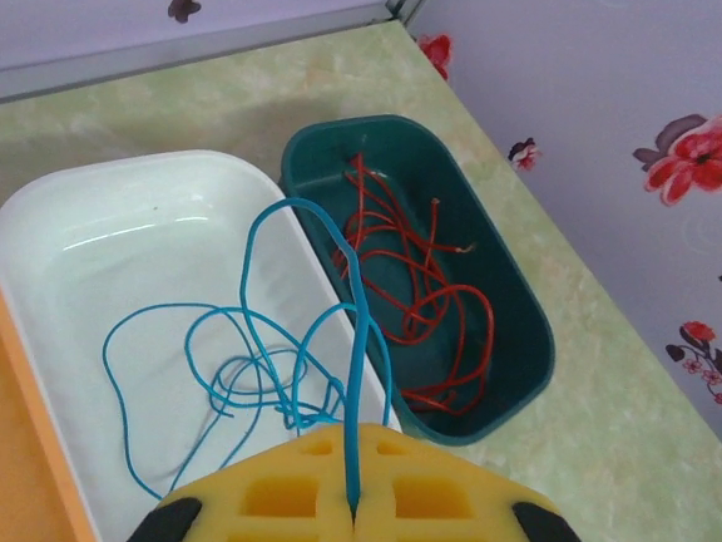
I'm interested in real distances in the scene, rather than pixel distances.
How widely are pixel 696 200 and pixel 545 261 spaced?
0.558 feet

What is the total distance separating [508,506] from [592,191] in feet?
1.966

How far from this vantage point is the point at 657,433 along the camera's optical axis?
504 mm

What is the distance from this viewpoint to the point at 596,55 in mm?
525

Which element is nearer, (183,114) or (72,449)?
(72,449)

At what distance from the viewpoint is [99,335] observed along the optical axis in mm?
287

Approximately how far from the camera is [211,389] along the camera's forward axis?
0.306m

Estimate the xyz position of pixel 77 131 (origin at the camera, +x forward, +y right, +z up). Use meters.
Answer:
(0.335, -0.198, 0.098)

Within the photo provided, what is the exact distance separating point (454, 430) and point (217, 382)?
0.529 feet

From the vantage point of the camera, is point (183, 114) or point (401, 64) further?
point (401, 64)

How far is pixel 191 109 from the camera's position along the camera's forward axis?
0.389 meters

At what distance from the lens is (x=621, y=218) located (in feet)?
1.910

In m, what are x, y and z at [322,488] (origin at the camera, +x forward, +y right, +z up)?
(0.068, -0.005, -0.030)

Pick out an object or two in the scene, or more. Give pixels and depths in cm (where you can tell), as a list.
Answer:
- dark green tray (512,340): 41.0 cm
- white tray (73,240): 29.4 cm
- blue cable (354,390)
- red cable (392,296)

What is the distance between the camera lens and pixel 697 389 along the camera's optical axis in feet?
2.005

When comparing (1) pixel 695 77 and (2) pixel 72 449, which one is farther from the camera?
(1) pixel 695 77

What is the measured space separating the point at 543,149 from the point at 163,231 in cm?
46.9

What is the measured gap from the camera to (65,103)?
0.339m
